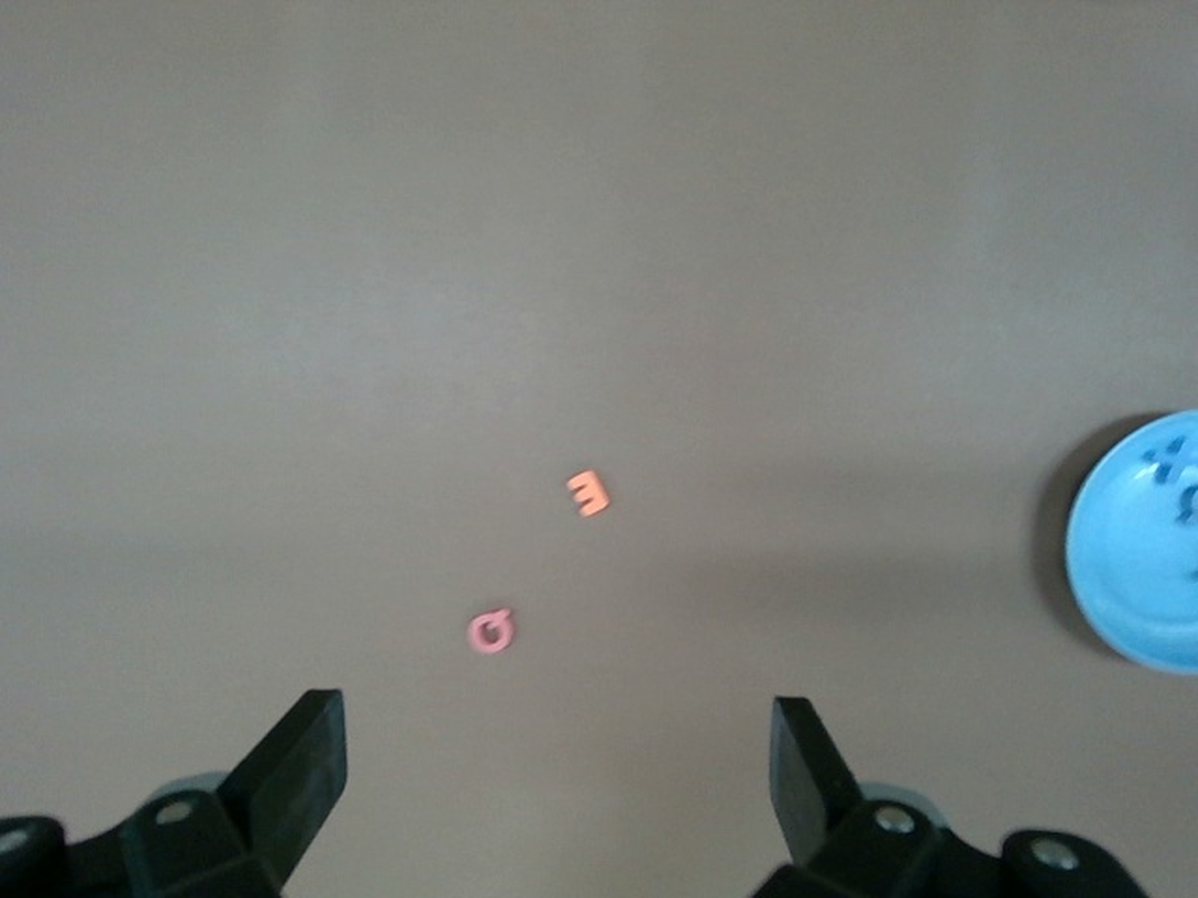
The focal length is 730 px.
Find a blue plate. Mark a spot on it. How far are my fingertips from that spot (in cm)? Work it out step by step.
Where the fingertips would meet: pixel (559, 731), depth ≈ 16.4 cm
Blue plate: pixel (1133, 522), depth ≈ 55.6 cm
Ahead = object depth - fingertip depth = 55.6 - 16.4 = 39.2 cm
Right of the fingertips ≈ 41.9 cm
Down from the fingertips ≈ -1.1 cm
Total distance = √(ahead² + right² + down²) = √(39.2² + 41.9² + (-1.1)²) = 57.4 cm
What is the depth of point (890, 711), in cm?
58.0
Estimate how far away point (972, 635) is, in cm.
57.2
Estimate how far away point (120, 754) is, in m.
0.609
